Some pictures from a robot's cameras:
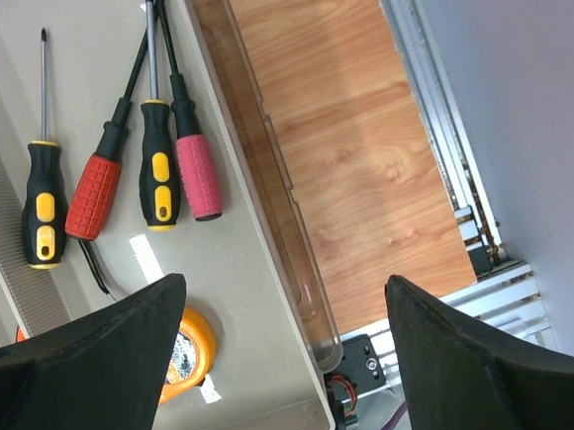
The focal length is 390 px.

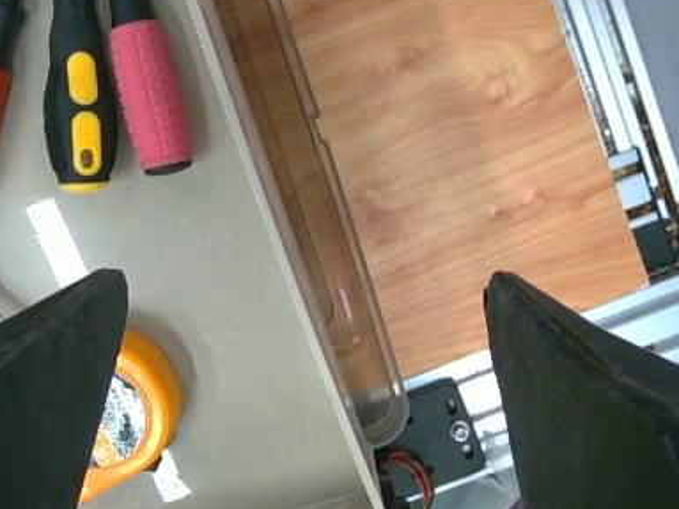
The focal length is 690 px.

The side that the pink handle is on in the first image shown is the left.
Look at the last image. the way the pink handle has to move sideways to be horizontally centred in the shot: right.
